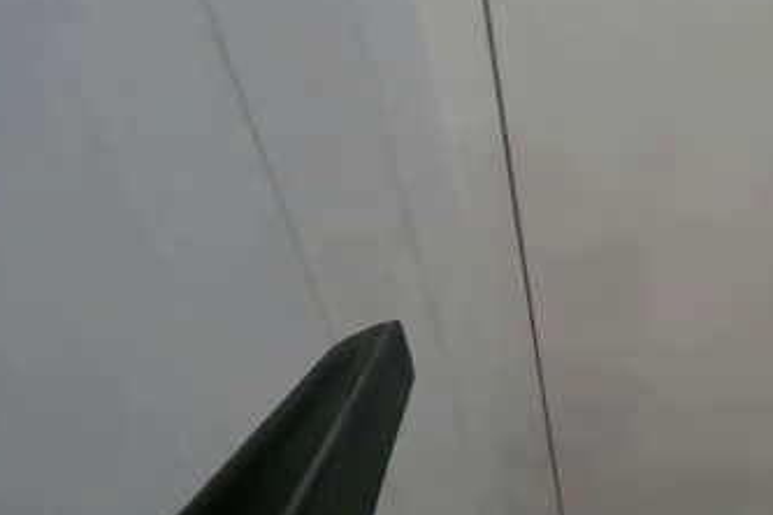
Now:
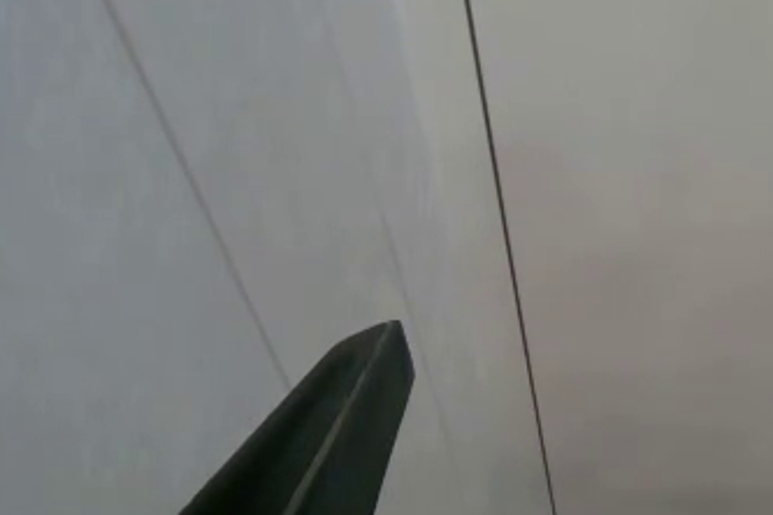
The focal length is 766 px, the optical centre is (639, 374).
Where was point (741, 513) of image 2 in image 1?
[737, 492]
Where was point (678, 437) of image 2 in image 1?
[677, 417]
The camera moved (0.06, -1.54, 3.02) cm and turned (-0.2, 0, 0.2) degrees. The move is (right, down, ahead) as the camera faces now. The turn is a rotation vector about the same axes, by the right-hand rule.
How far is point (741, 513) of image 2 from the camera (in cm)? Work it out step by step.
Same point in image 1: (737, 492)
Lens distortion: small
Corrected for the turn = (737, 492) rotated by (0.2, 0, -0.2) degrees = (737, 489)
Disparity in y = 489 − 513 = -24 px
Pixels from centre = 489 − 374 = 115 px
Depth = (focal length × move down − pixels from centre × move ahead) ÷ disparity = (766 × (-1.54) − 115 × 3.02) ÷ (-24) = (-1179.64 − 347.3) ÷ (-24) = -1526.94 ÷ (-24) = 63.6 cm
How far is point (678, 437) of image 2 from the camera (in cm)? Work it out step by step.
Same point in image 1: (677, 417)
Lens distortion: small
Corrected for the turn = (677, 417) rotated by (0.2, 0, -0.2) degrees = (677, 414)
Disparity in y = 414 − 437 = -23 px
Pixels from centre = 414 − 374 = 40 px
Depth = (focal length × move down − pixels from centre × move ahead) ÷ disparity = (766 × (-1.54) − 40 × 3.02) ÷ (-23) = (-1179.64 − 120.8) ÷ (-23) = -1300.44 ÷ (-23) = 56.5 cm
